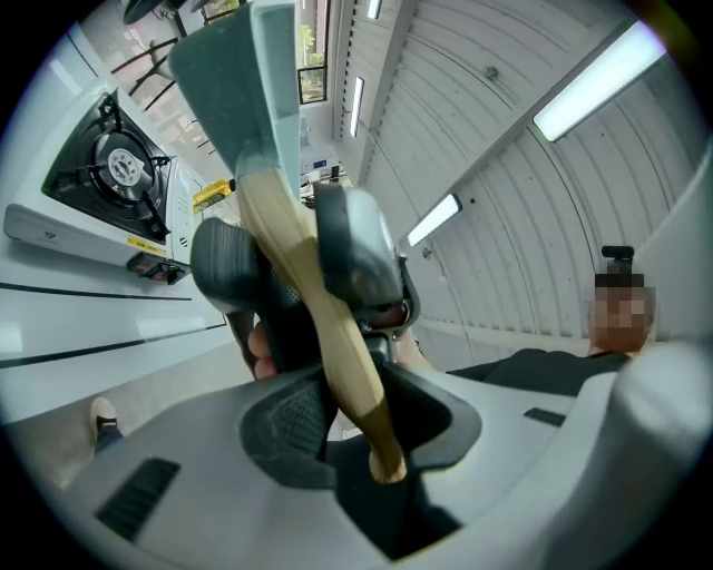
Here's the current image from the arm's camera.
Which is nearest the camera out of the surface at [511, 271] and the surface at [389, 203]?
Options: the surface at [389, 203] | the surface at [511, 271]
the surface at [511, 271]

Tell me the distance from the camera to the surface at [461, 224].
Options: 198 cm | 285 cm
198 cm

Range to the surface at [420, 179]?
Options: 230 cm | 344 cm
230 cm

Taking depth into account, what's the distance between the surface at [389, 203] and the surface at [432, 276]?
Options: 179 cm | 370 cm | 763 cm
179 cm

what's the real distance the surface at [461, 224] to the surface at [511, 271]
Options: 167 cm | 87 cm
87 cm

Determine whether the surface at [501, 218] or the surface at [432, 276] is closer to the camera.
Options: the surface at [501, 218] | the surface at [432, 276]
the surface at [501, 218]

Does the gap between the lens and the surface at [459, 330] exceed 170 cm?
Options: Yes | No
Yes

